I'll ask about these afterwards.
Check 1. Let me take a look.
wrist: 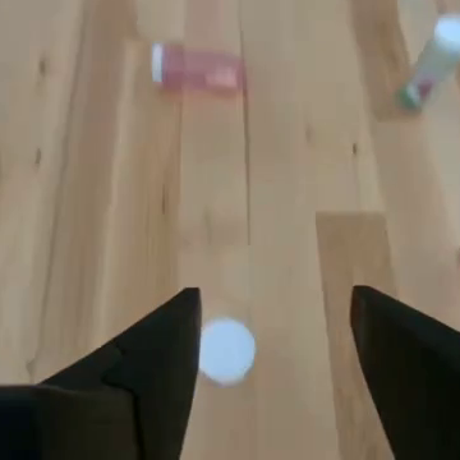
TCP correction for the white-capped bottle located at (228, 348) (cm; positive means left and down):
+1, +5
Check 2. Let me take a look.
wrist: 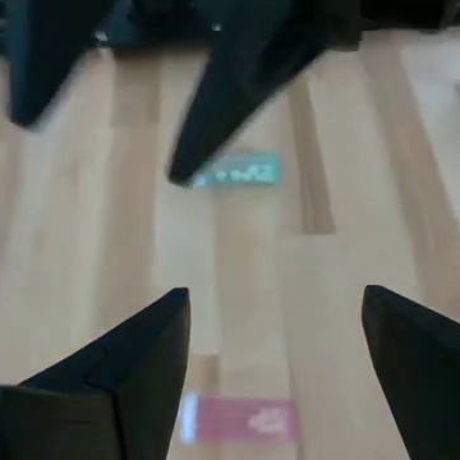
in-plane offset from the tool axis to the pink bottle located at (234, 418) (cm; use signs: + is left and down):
+1, +13
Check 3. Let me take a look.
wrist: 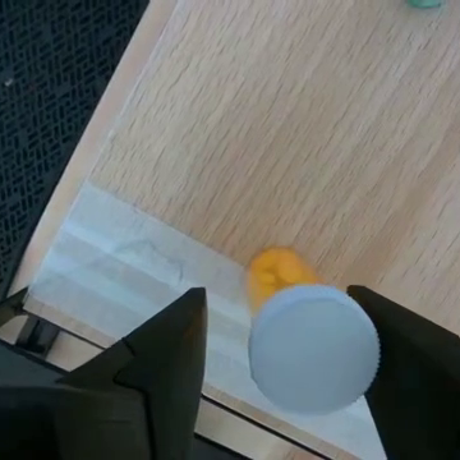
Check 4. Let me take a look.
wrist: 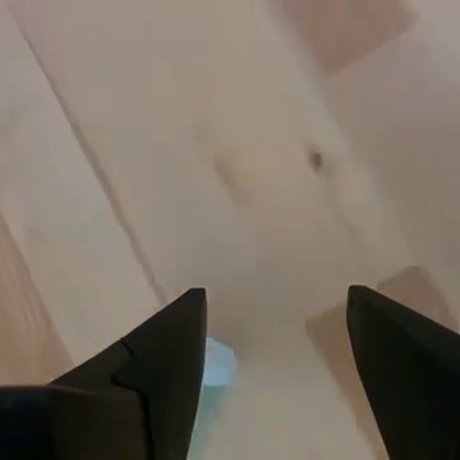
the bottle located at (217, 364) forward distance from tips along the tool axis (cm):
3
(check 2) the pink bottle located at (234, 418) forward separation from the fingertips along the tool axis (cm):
10
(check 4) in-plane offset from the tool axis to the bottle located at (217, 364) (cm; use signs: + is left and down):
+2, +4
